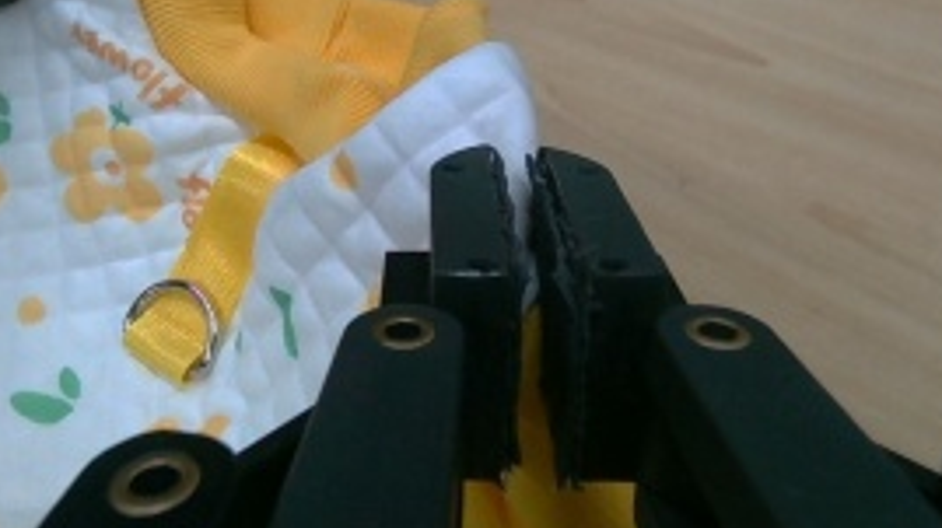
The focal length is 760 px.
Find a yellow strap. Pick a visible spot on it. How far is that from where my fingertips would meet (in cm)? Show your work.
Where the fingertips would meet: pixel (507, 208), depth ~ 11.2 cm
Yellow strap: pixel (173, 340), depth ~ 17.0 cm
Ahead = object depth - fingertip depth = 17.0 - 11.2 = 5.8 cm
Right of the fingertips ~ -7.0 cm
Down from the fingertips ~ 3.3 cm
Total distance = sqrt(ahead**2 + right**2 + down**2) = sqrt(5.8**2 + (-7.0)**2 + 3.3**2) = 9.7 cm
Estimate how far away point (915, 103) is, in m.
0.24
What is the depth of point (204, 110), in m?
0.17
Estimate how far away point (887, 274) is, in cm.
20.0
